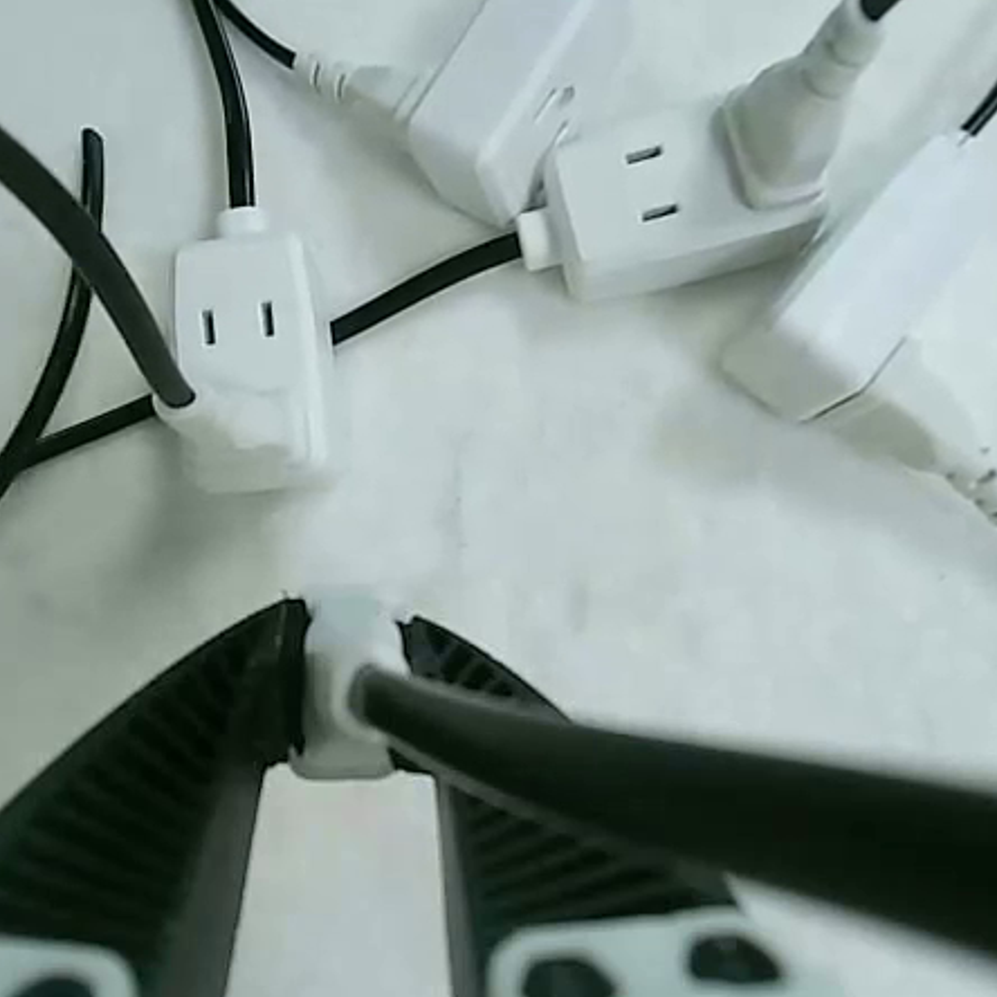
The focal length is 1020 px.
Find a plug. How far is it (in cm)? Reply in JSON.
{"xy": [254, 349], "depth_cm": 19.6}
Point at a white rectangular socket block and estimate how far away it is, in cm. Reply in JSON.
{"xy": [650, 214], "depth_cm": 19.6}
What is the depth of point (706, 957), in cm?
7.6
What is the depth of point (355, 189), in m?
0.225
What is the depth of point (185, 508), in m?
0.221
